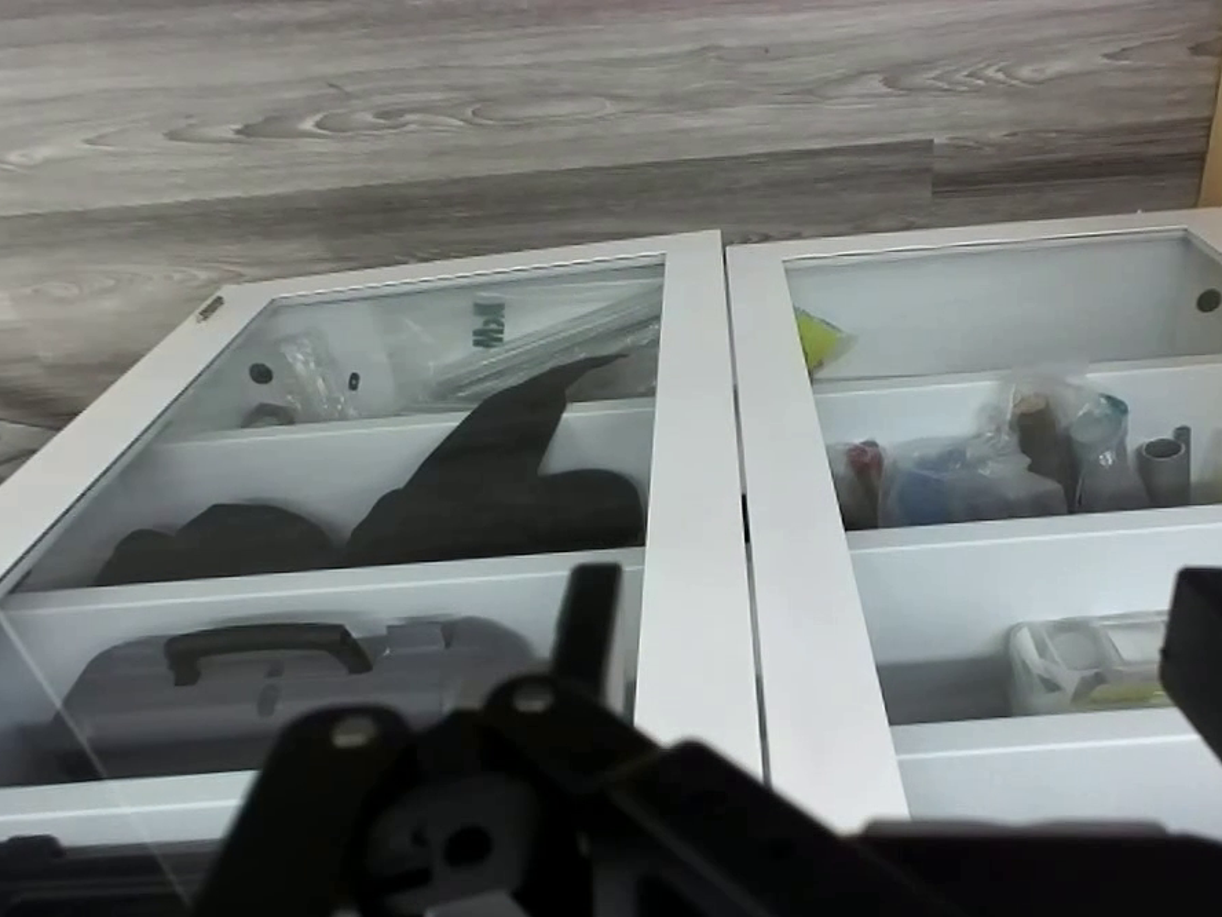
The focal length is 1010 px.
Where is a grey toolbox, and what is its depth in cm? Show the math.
Pixel: (180, 704)
Endpoints: (59, 713), (526, 671)
Span in pixels = sqrt((526 - 59)^2 + (713 - 671)^2) = 469 px
Real span ≈ 33.3 cm
Depth = focal length * real span / span in pixels = 1010 * 33.3 / 469 = 71.7 cm
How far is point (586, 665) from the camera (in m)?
0.126
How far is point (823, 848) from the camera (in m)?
0.085
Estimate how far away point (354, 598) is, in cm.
76.2
